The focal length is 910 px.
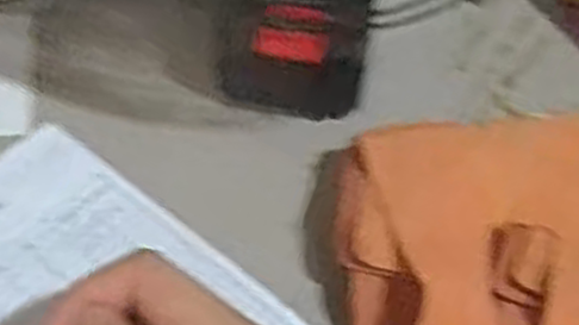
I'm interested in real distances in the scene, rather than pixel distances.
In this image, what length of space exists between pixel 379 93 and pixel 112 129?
0.136 metres

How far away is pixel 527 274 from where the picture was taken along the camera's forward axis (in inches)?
14.62

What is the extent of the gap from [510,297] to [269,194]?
134mm

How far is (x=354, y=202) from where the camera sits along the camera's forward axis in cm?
39.0

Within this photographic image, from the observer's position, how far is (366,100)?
46.4 cm

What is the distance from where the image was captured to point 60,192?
16.72 inches

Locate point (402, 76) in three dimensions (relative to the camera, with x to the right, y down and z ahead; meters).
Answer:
(0.059, -0.045, 0.482)

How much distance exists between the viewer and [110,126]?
459 millimetres

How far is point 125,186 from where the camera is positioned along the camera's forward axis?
0.435 m

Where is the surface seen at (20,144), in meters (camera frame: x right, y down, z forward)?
(-0.130, -0.008, 0.444)

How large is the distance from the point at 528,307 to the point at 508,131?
3.98 inches

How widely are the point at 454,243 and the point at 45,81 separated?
228 millimetres

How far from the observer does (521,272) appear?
14.72 inches

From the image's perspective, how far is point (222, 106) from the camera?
46.5 centimetres

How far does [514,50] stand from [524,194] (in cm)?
13.4

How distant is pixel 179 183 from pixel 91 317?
146 millimetres

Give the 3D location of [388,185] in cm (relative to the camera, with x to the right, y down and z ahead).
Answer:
(4.3, 1.0, 39.5)

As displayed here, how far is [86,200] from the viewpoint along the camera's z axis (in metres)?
0.423
